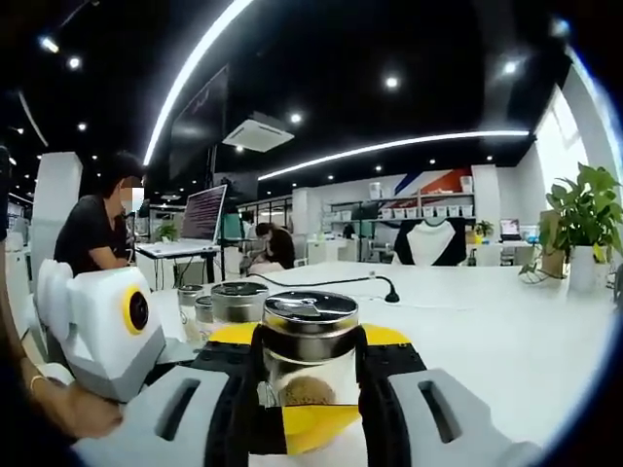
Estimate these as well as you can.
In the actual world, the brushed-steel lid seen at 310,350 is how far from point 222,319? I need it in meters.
about 0.096 m
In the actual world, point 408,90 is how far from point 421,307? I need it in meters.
about 3.125 m
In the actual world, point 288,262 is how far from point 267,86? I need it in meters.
about 2.415 m
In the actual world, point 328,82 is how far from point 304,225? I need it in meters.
about 3.971 m
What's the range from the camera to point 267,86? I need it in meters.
about 2.247 m
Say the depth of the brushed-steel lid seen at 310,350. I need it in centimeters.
about 8.6 cm
